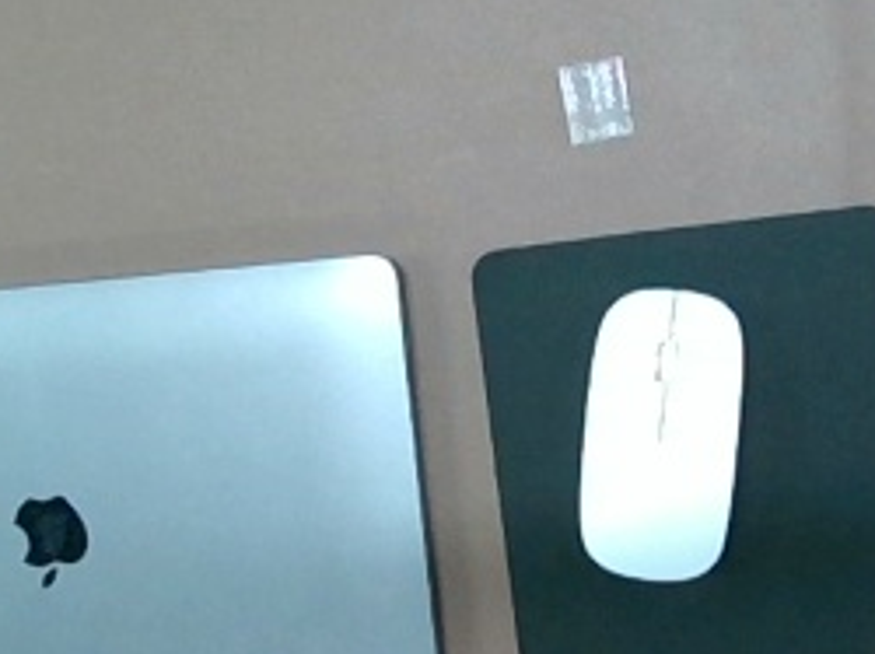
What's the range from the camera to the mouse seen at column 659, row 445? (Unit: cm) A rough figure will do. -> 51 centimetres
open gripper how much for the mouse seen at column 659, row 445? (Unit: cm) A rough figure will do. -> 6 centimetres
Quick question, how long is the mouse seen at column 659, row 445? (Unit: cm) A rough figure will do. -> 11 centimetres
